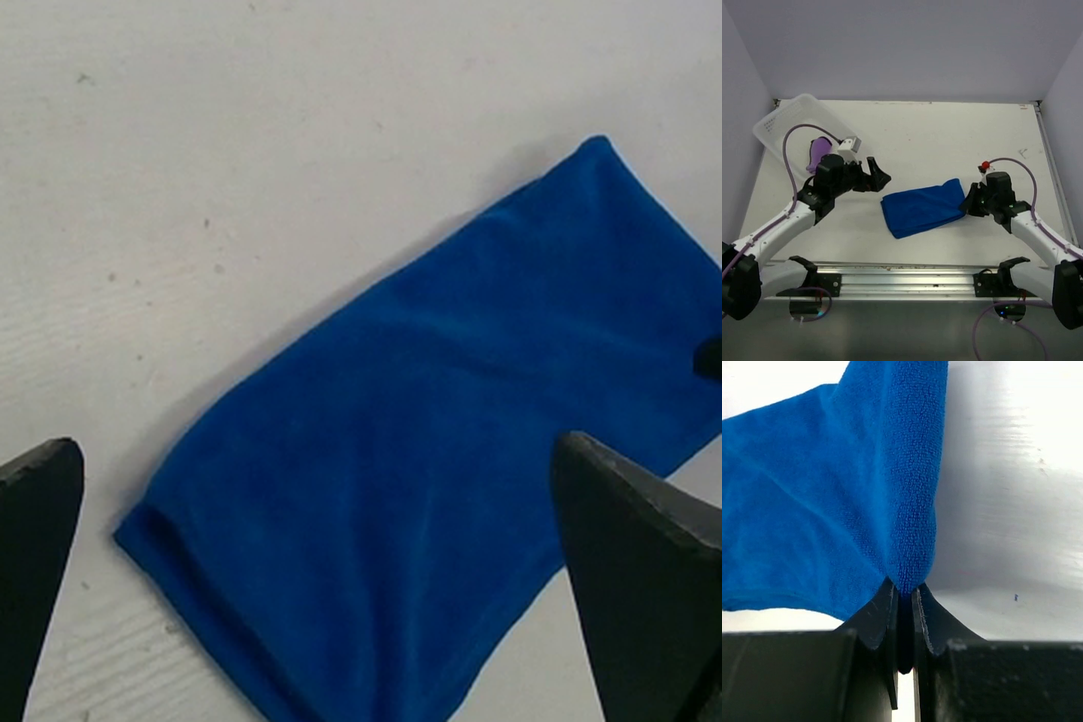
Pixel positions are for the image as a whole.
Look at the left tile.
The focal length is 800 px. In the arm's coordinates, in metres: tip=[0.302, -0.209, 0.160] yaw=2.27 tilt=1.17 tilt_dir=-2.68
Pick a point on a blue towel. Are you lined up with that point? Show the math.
Blue towel: pixel (450, 495)
Spot straight below the gripper: (120, 488)
Offset right in the picture ≈ 0.134 m
Offset up in the picture ≈ 0.001 m
Picture right, in the arm's axes = (cos(yaw), sin(yaw)) = (cos(2.27), sin(2.27)) = (-0.644, 0.765)
Picture up, in the arm's axes = (-sin(yaw), cos(yaw)) = (-0.765, -0.644)
Move = offset right * picture right + offset up * picture up = 0.134 * (-0.644, 0.765) + 0.001 * (-0.765, -0.644) = (-0.087, 0.102) m
Goal = tip + move = (0.302, -0.209) + (-0.087, 0.102) = (0.215, -0.107) m
Distance to move = sqrt((-0.087)^2 + 0.102^2) = 0.134 m
Lined up (within 0.02 m)? 0.134 >= 0.02, so no
